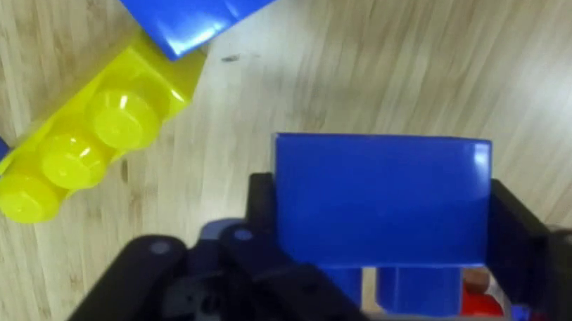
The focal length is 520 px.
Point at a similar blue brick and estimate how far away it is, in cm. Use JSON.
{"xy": [380, 195], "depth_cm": 13.8}
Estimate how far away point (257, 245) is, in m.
0.12
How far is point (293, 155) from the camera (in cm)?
13.5
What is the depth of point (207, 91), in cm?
23.9
